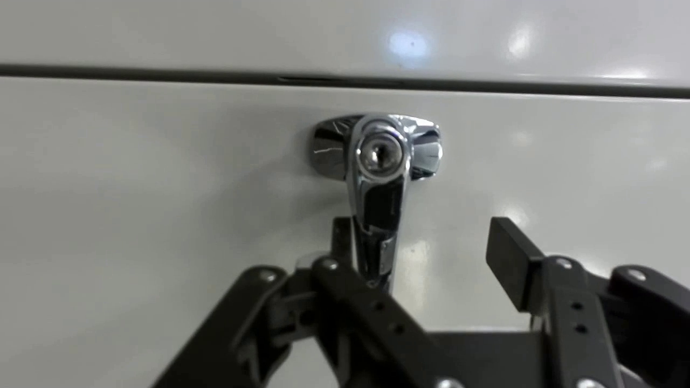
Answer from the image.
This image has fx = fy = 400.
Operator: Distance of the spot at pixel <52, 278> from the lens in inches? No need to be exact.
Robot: 8 inches from the camera.
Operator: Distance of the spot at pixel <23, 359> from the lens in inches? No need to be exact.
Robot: 8 inches from the camera.
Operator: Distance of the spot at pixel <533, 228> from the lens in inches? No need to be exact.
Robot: 8 inches from the camera.
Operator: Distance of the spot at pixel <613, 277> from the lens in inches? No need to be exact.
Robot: 5 inches from the camera.
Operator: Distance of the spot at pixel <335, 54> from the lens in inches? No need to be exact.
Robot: 7 inches from the camera.
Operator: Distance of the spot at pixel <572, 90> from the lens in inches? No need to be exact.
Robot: 7 inches from the camera.
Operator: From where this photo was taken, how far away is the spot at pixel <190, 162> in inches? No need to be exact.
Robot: Estimated at 7 inches.
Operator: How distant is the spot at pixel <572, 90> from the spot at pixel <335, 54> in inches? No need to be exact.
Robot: 4 inches or so.
